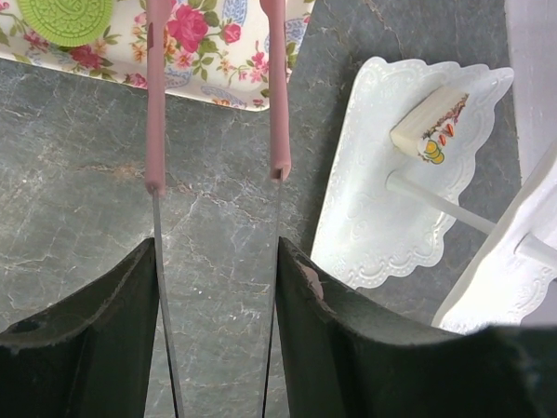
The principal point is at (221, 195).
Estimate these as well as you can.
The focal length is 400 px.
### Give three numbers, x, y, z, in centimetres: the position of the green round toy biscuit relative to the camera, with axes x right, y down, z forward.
(-7.4, -9.3, 19.1)

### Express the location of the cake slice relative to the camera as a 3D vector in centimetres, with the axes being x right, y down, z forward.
(18.4, -5.8, 36.2)

